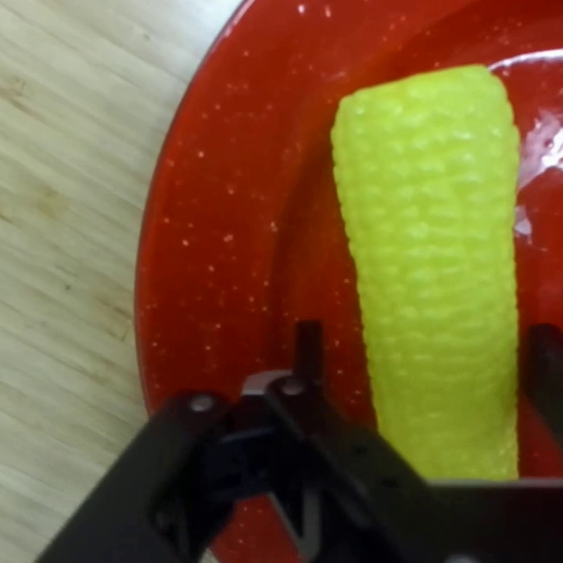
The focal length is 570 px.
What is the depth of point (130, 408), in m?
0.180
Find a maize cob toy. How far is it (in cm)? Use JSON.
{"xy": [424, 131], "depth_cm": 12.7}
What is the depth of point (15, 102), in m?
0.163
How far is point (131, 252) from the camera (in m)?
0.171
